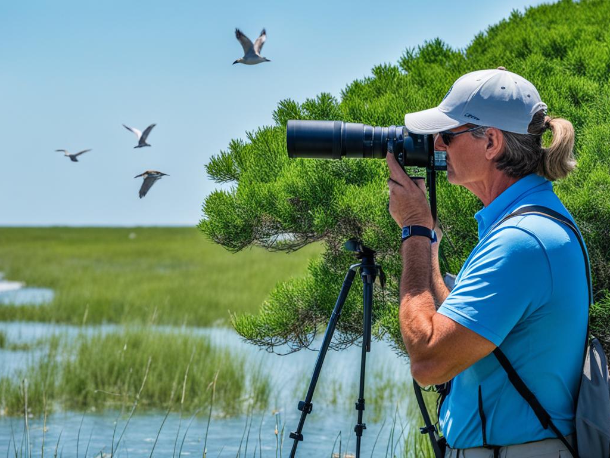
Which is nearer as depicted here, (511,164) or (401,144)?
(511,164)

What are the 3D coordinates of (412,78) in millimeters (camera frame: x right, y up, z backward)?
(801, 1120, -11902)

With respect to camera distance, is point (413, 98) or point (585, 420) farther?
point (413, 98)

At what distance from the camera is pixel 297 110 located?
35.1 ft

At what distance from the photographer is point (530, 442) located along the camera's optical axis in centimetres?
414

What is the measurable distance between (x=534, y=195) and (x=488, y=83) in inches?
14.8

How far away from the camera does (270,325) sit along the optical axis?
10170mm

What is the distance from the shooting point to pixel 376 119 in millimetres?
10046

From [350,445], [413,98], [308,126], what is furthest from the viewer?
[350,445]

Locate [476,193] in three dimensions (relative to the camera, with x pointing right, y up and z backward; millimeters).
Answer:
(497, 103, -4636)

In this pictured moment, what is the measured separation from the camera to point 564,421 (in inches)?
165

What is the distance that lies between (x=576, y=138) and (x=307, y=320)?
2.06 m

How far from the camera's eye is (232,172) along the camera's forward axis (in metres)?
10.7

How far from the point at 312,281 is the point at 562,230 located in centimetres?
613

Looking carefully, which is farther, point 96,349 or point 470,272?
point 96,349

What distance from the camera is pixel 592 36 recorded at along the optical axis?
1229 cm

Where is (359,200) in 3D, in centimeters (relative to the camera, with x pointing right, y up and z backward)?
(31, 16, -909)

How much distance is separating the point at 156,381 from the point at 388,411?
10.6 feet

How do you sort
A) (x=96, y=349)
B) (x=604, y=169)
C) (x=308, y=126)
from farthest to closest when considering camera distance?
(x=96, y=349) → (x=604, y=169) → (x=308, y=126)

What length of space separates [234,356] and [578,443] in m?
17.2

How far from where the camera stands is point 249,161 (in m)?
10.5

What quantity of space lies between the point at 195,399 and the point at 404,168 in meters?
13.6

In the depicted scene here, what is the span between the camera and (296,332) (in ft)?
33.7
